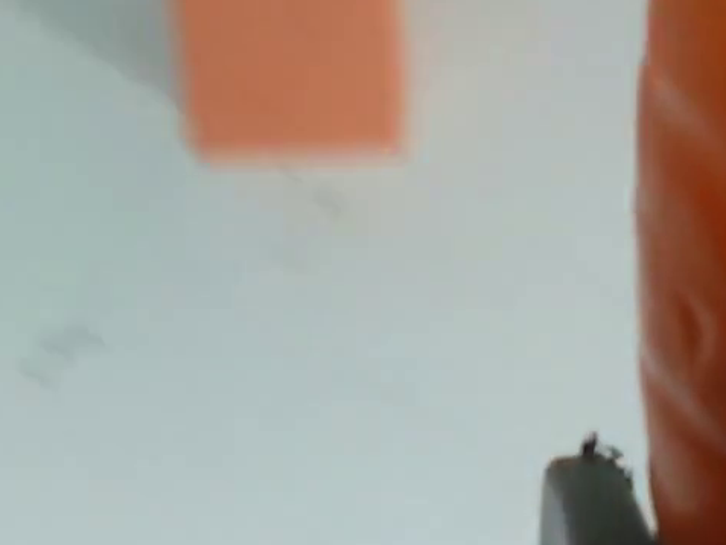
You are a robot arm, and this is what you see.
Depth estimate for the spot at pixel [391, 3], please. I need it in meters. 0.219 meters
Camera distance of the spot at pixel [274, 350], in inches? 10.8 inches
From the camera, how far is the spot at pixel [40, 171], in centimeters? 26.9 centimeters
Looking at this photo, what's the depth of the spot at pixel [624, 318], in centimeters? 26.6 centimeters
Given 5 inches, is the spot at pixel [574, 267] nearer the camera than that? nope
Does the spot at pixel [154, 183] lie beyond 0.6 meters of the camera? nope
